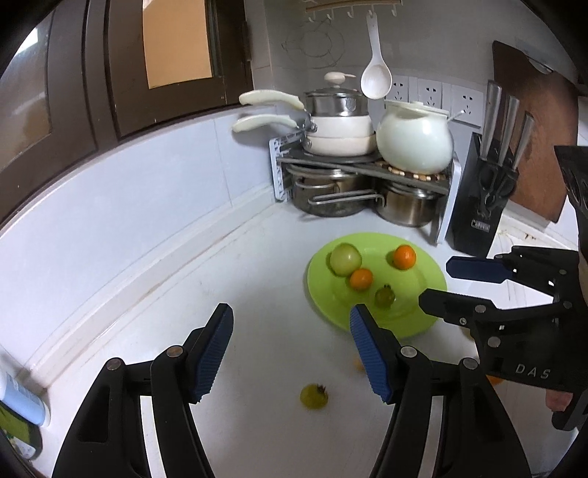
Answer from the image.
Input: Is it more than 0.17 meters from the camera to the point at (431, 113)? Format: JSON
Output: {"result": true}
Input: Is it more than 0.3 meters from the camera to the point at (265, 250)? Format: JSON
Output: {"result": true}
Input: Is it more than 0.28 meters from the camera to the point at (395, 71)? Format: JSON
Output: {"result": true}
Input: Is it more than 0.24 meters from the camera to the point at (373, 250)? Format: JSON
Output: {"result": true}
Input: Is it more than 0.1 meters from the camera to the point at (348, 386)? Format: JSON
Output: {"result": true}
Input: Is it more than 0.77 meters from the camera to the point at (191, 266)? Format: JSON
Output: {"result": false}
